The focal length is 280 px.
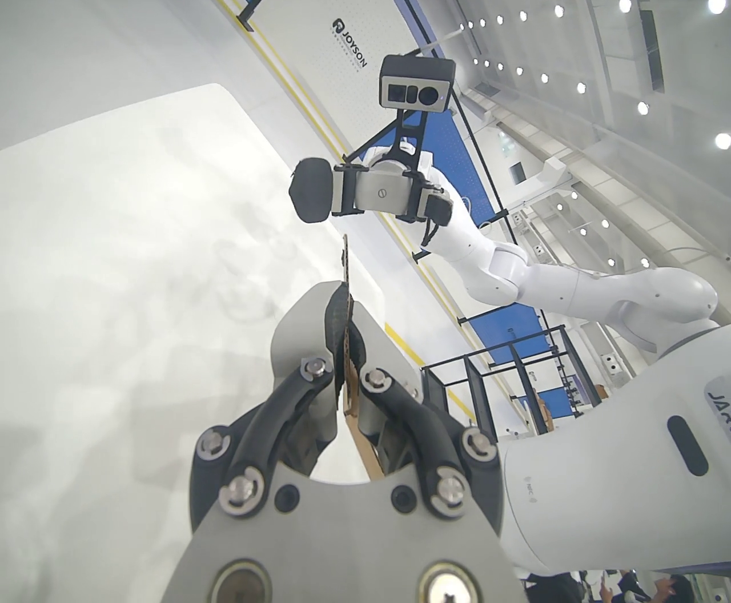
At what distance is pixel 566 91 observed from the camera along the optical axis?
416.5cm

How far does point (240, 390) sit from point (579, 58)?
19.923 feet

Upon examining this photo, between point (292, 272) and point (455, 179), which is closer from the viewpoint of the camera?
point (292, 272)

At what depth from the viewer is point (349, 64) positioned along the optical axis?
2265 millimetres

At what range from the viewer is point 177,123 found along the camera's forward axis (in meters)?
0.354

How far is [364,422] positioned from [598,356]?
234.86 inches

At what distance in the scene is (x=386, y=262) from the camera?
2.766m

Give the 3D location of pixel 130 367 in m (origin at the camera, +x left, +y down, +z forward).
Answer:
(0.181, 0.050, 0.219)

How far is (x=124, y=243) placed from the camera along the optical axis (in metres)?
0.249

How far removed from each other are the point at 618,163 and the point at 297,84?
4934 mm

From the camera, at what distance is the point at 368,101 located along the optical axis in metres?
2.451

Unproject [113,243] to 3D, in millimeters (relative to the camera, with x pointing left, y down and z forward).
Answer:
(216, -58, 241)

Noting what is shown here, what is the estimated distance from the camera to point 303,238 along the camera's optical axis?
1.707 feet

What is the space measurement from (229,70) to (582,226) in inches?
224.66

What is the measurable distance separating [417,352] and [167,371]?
242.0 centimetres

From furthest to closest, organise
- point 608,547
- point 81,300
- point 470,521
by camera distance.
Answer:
point 608,547 > point 81,300 > point 470,521

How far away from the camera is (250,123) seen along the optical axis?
0.504 meters

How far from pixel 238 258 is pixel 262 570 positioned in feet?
1.190

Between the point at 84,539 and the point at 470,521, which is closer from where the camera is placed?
the point at 470,521

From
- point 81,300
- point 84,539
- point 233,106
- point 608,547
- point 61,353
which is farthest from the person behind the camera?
point 233,106

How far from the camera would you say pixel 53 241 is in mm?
201

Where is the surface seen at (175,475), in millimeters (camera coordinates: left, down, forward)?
(143, 139, 216)

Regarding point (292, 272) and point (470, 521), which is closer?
point (470, 521)
